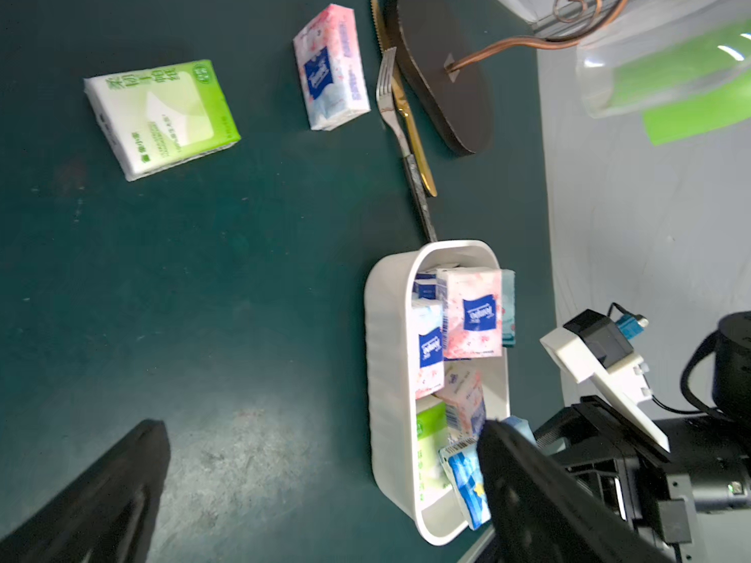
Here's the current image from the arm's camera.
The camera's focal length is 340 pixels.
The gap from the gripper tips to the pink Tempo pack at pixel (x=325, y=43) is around 10.2 inches.
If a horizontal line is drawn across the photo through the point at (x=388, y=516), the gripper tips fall above it.
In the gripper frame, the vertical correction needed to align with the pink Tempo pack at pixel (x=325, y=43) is 4.0 inches up.
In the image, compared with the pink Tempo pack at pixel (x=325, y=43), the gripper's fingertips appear lower.
